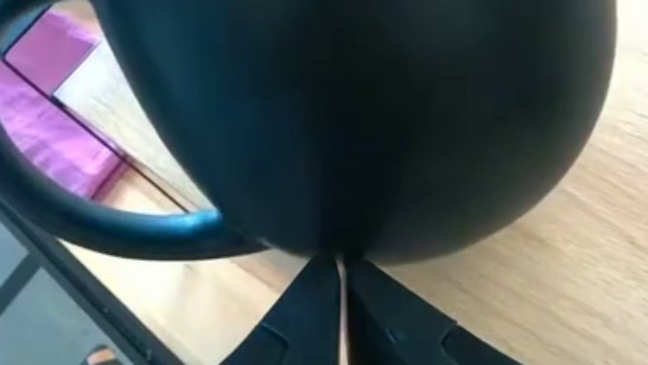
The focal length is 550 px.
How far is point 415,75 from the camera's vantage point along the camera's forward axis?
0.08m

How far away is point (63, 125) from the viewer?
420mm

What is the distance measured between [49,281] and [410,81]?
1509 millimetres

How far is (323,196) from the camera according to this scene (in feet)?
0.30

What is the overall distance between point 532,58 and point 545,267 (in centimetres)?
8.2

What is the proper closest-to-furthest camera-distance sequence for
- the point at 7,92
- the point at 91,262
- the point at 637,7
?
the point at 637,7 < the point at 91,262 < the point at 7,92

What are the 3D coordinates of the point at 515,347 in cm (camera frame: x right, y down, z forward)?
(4.9, 4.2, 14.2)

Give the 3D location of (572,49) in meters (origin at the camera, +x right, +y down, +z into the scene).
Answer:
(0.039, -0.021, 0.087)

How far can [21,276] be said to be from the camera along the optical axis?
1407 millimetres

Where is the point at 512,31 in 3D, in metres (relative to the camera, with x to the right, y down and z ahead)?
(0.027, -0.022, 0.079)

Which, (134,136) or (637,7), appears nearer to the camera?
(637,7)

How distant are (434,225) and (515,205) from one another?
17mm

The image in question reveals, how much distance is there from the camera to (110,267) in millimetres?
364

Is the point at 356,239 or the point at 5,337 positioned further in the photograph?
the point at 5,337

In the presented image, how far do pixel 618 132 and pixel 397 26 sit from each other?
0.11 metres

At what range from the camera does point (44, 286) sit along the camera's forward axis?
1374mm

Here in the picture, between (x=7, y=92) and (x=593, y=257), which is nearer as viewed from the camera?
(x=593, y=257)

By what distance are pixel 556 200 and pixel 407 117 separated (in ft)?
0.30

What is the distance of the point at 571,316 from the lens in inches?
5.55

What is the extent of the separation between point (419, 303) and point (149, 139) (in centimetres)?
15.4

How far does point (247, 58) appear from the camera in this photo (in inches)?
3.01

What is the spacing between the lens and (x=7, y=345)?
1327mm

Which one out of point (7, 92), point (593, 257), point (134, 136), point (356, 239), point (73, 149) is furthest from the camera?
point (7, 92)
